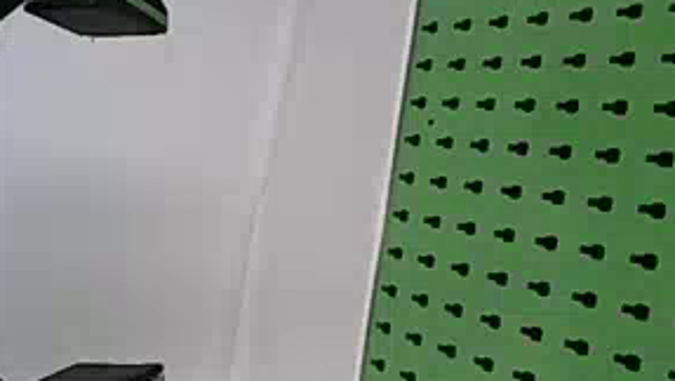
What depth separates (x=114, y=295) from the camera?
445 millimetres

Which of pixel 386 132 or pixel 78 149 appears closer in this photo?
pixel 78 149

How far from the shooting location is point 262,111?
1.729 ft

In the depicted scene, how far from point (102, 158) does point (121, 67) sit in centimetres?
7.4

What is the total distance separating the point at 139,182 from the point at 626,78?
0.471m

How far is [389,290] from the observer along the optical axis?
67.5 cm

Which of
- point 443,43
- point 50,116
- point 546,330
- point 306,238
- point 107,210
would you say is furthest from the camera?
point 443,43

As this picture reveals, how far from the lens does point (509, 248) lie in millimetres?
556

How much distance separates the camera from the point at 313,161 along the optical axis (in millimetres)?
584

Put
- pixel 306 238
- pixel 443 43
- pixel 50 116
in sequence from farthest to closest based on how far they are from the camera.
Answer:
pixel 443 43 → pixel 306 238 → pixel 50 116

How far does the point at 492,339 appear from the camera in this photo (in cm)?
55.8

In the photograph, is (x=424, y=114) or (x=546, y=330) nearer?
(x=546, y=330)

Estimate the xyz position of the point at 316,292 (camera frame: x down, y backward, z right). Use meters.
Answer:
(0.122, -0.611, -0.023)

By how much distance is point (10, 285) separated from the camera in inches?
15.43

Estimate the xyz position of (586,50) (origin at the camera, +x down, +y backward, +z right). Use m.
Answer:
(-0.150, -0.516, 0.267)

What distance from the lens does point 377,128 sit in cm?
65.5

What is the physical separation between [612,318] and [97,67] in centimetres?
51.0

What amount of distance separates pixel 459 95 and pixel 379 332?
0.327 metres

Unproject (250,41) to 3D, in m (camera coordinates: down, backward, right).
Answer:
(-0.144, -0.507, -0.082)

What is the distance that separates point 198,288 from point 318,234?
15.5 centimetres

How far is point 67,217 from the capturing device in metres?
0.412

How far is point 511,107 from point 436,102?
0.106 meters

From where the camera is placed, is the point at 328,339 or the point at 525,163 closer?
the point at 525,163
